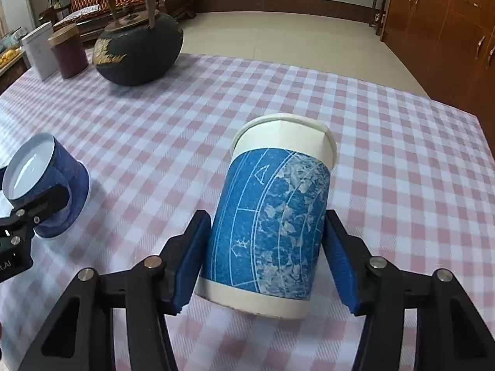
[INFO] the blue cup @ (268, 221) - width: 4.3 cm
